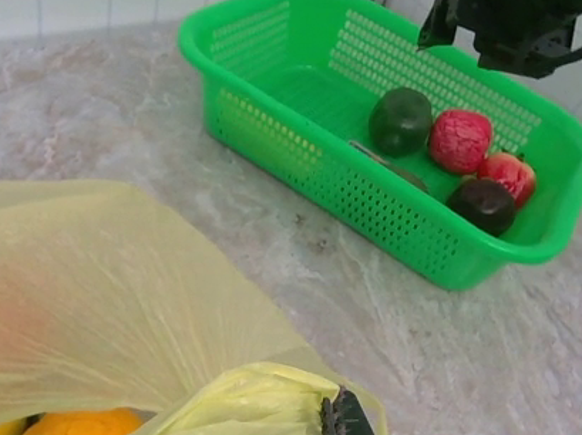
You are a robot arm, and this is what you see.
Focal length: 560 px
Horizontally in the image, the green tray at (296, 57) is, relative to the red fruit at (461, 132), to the left.
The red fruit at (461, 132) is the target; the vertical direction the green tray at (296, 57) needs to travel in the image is down.
